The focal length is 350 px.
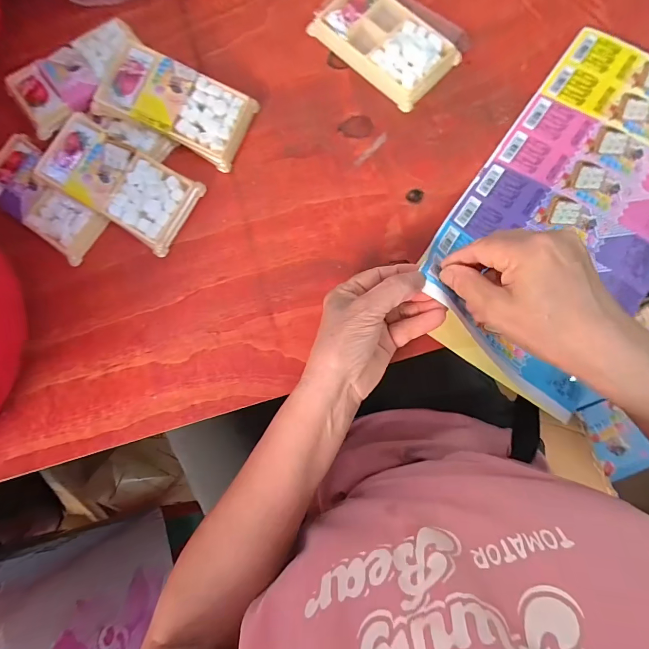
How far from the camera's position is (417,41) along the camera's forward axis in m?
0.336

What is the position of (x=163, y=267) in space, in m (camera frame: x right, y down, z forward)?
(-0.156, -0.055, 0.340)

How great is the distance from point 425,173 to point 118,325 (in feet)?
1.058

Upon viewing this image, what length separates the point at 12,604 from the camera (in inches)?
13.38

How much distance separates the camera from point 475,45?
34.8cm

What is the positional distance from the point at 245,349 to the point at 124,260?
0.149 metres

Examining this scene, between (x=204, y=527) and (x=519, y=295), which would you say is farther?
(x=204, y=527)

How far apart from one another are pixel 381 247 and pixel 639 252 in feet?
0.713

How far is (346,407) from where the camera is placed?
0.844ft

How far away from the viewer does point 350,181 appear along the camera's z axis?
338 mm

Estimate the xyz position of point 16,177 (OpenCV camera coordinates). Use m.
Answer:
(-0.295, -0.140, 0.336)

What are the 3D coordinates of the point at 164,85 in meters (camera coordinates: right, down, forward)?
(-0.149, -0.222, 0.326)

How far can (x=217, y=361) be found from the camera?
0.323 m

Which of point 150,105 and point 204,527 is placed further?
point 150,105

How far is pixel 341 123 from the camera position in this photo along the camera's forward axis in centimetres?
34.5

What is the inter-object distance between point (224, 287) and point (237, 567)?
0.226 metres

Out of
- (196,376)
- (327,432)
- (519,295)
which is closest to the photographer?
(519,295)

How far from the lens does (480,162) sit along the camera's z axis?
331 millimetres

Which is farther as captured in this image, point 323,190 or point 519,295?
point 323,190

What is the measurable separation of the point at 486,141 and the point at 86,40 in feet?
1.324

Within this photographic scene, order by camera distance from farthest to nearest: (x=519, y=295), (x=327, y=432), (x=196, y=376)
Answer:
1. (x=196, y=376)
2. (x=327, y=432)
3. (x=519, y=295)

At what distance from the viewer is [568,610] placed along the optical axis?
156 millimetres

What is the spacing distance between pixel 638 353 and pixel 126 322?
384 millimetres
